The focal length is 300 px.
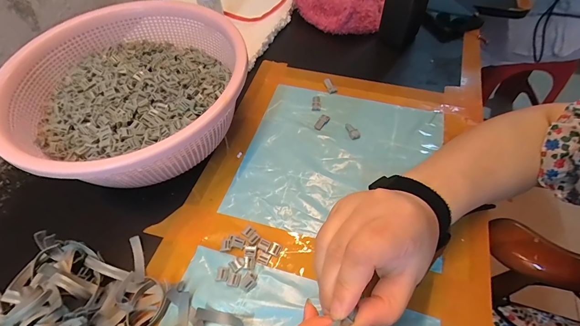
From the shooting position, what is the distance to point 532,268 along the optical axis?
0.390m

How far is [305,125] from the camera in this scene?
41.6 centimetres

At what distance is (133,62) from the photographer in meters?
0.405

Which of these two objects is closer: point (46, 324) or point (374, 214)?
point (374, 214)

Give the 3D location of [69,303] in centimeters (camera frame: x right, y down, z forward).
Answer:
(-20.1, 12.8, 27.7)

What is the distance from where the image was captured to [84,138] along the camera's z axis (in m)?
0.327

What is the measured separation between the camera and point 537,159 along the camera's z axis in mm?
302

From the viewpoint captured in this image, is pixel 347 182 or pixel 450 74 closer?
pixel 347 182

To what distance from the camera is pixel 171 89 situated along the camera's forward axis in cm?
37.7

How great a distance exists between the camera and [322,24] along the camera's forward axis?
1.662ft

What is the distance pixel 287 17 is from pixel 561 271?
53.7 cm

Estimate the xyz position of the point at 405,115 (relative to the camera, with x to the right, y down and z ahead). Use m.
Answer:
(0.160, -0.065, 0.421)

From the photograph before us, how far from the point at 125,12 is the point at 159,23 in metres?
0.048

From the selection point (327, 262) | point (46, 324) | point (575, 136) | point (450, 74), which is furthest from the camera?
point (450, 74)

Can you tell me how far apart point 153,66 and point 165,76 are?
0.112 feet

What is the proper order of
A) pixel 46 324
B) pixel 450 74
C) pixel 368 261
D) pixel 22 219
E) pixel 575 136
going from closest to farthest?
pixel 368 261
pixel 46 324
pixel 575 136
pixel 22 219
pixel 450 74

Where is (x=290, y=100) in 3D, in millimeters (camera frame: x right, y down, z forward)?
(0, -91, 443)

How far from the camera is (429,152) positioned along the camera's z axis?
1.262 feet

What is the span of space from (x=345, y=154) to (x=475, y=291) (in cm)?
19.7

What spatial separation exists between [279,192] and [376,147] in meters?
0.139

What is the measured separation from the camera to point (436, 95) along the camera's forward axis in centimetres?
43.7

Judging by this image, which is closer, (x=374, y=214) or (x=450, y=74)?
(x=374, y=214)

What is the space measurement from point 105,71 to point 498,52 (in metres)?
0.983
